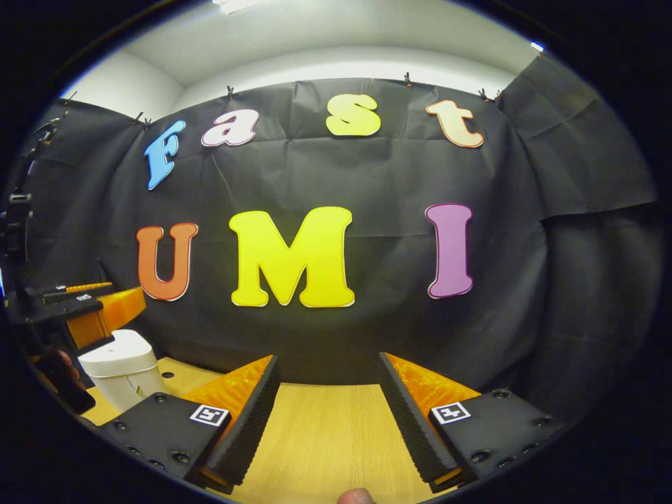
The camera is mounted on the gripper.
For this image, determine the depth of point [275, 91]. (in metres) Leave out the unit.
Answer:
0.678
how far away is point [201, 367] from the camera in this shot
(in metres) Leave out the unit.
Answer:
0.606
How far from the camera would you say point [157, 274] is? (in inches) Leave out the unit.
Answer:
22.3
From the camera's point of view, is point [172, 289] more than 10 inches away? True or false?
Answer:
true
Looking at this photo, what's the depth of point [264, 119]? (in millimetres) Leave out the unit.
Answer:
672
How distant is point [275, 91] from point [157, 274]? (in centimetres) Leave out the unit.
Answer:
91.5
